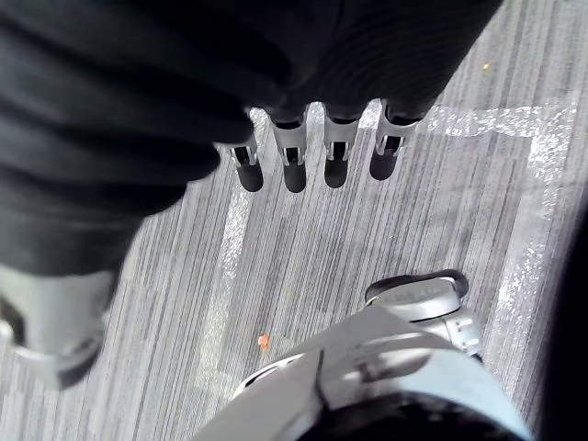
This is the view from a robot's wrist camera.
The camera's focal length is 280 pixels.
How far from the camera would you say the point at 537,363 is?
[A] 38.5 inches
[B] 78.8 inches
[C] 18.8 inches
[C]
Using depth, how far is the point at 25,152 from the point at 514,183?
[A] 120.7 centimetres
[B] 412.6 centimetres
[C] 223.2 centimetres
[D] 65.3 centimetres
[D]
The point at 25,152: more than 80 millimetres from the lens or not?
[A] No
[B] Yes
[A]
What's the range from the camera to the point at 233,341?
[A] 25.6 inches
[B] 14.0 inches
[A]
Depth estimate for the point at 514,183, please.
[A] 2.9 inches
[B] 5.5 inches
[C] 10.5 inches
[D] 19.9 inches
[D]
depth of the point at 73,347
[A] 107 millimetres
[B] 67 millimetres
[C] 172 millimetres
[A]
